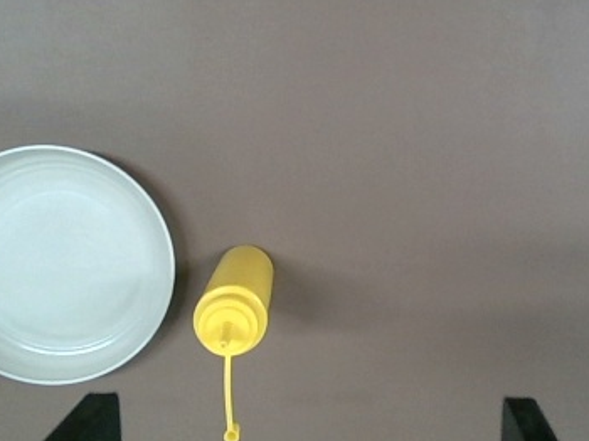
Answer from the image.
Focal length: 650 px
[request] Would the gripper still be short of the yellow squeeze bottle after advancing 30 cm in the direction it points?
[reply] no
[request] Gripper needs to go left or right to reach the yellow squeeze bottle?
[reply] left
